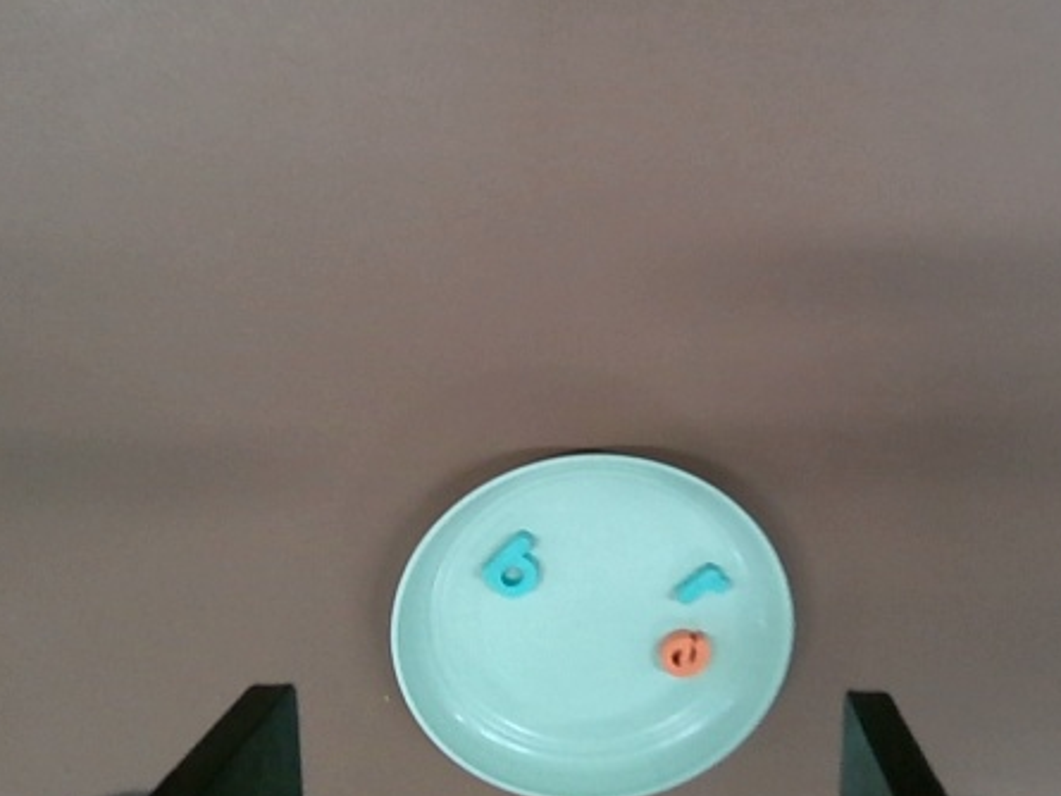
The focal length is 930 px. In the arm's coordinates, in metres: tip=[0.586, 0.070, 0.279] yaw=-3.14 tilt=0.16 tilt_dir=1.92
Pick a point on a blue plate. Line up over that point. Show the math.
Blue plate: at (542, 597)
Going straight down, the gripper lands at: (576, 342)
Error right in the image ≈ -0.020 m
Error up in the image ≈ -0.132 m
Image right, in the arm's axes = (cos(yaw), sin(yaw)) = (cos(-3.14), sin(-3.14)) = (-1.000, -0.002)
Image up, in the arm's axes = (-sin(yaw), cos(yaw)) = (0.002, -1.000)
Move = error right × image right + error up × image up = -0.020 × (-1.000, -0.002) + (-0.132) × (0.002, -1.000) = (0.020, 0.132) m
New position = tip + move = (0.586, 0.070) + (0.020, 0.132) = (0.606, 0.202) m
Length of the move = √(0.020² + 0.132²) = 0.134 m
Lined up before the move (within 0.02 m)? 0.134 ≥ 0.02, so no
